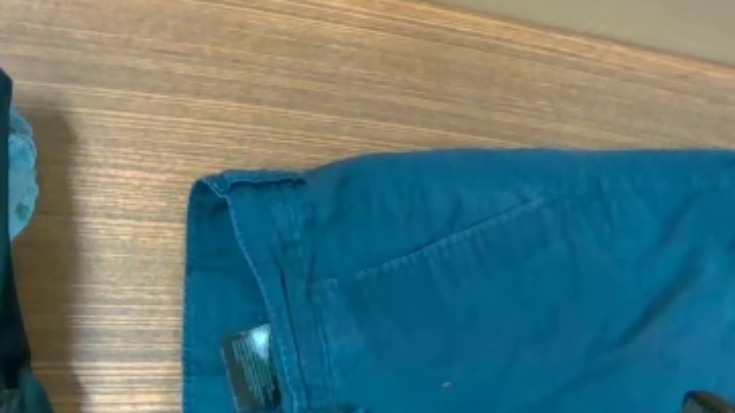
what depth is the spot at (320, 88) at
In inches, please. The camera is 14.9 in from the spot at (320, 88).
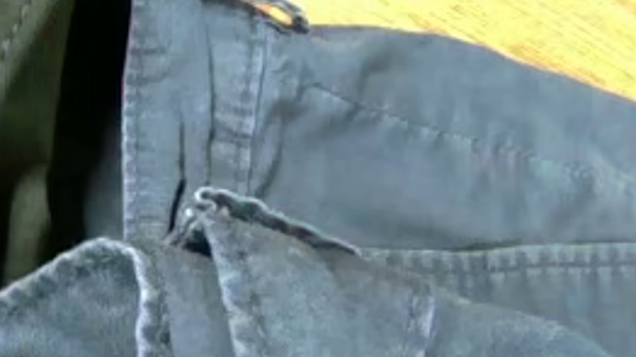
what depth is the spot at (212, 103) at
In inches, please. The camera is 7.8 in from the spot at (212, 103).
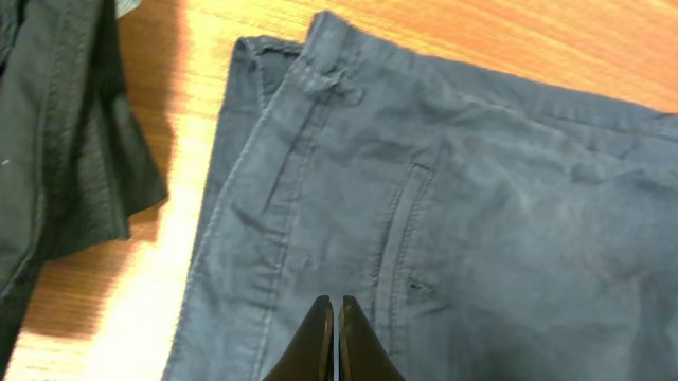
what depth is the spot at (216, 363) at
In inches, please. The camera is 7.2 in from the spot at (216, 363).
